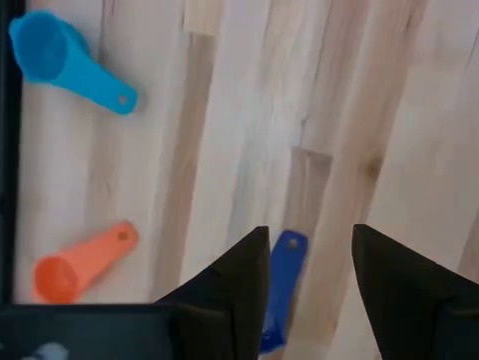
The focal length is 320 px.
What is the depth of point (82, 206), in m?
0.371
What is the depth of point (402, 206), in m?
0.291
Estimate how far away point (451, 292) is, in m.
0.061
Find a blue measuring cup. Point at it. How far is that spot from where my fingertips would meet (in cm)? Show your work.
Where the fingertips would meet: at (310, 240), depth ≈ 11.0 cm
Blue measuring cup: at (54, 60), depth ≈ 32.6 cm
Ahead = object depth − fingertip depth = 32.6 − 11.0 = 21.6 cm
Right of the fingertips ≈ -24.0 cm
Down from the fingertips ≈ -14.4 cm
Total distance = √(ahead² + right² + down²) = √(21.6² + (-24.0)² + (-14.4)²) = 35.4 cm
